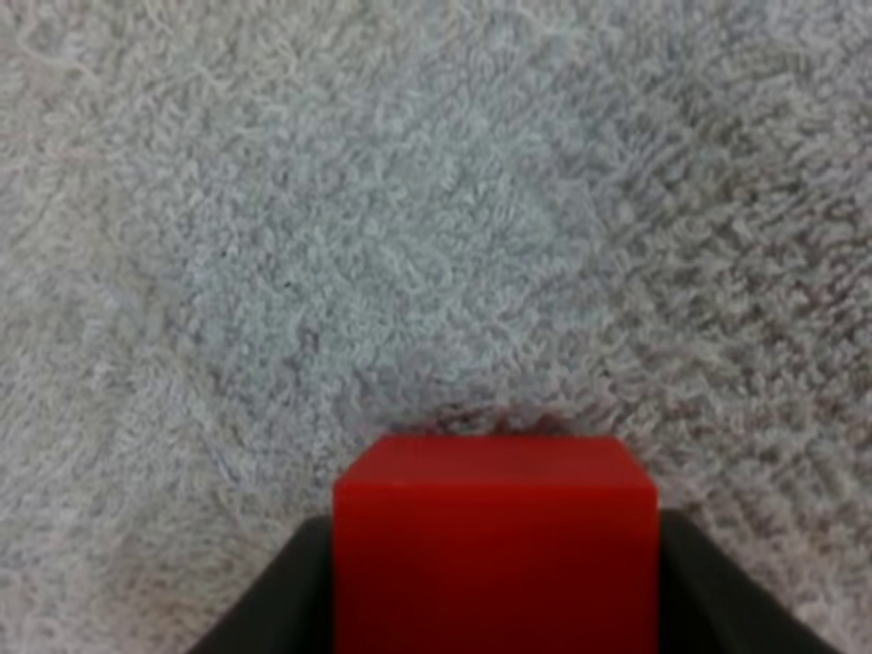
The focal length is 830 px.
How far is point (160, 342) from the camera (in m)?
0.138
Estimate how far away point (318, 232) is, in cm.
13.5
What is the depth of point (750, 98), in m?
0.126
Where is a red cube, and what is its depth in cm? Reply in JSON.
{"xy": [492, 544], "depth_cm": 9.5}
